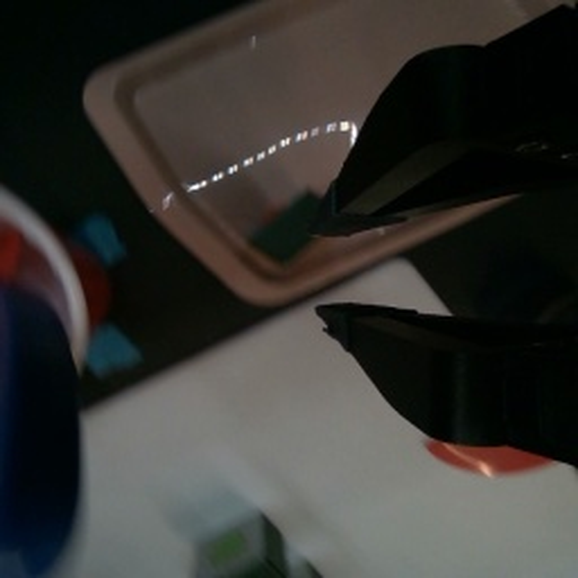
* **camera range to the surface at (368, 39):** 21.9 centimeters
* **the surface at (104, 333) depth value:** 23.1 centimeters
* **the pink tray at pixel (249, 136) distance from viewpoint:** 22.2 centimeters
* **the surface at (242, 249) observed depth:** 23.1 centimeters
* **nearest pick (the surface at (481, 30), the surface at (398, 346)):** The surface at (398, 346)
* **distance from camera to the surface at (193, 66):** 21.5 centimeters
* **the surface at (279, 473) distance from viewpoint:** 24.3 centimeters
